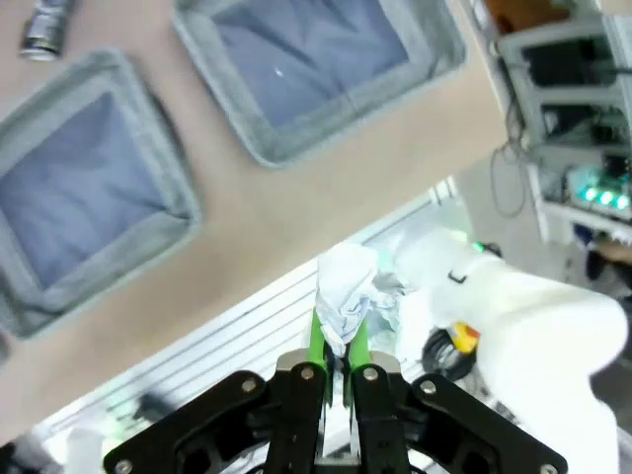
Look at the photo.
1. Is the crumpled white paper ball at column 347, row 285 farther from the camera than the spot at pixel column 149, row 353, or is it the other way around?
1: the crumpled white paper ball at column 347, row 285
2: the spot at pixel column 149, row 353
2
2. Pick the farther one: the spot at pixel column 56, row 337 or the spot at pixel column 533, row 272.
1: the spot at pixel column 533, row 272
2: the spot at pixel column 56, row 337
1
3. How far into the scene is the spot at pixel column 479, row 207, counting from the camera?
1: 75.5 cm
2: 159.9 cm
2
4. Is the spot at pixel column 279, row 96 nearer than 84 cm to the camera or not?
1: Yes
2: No
1
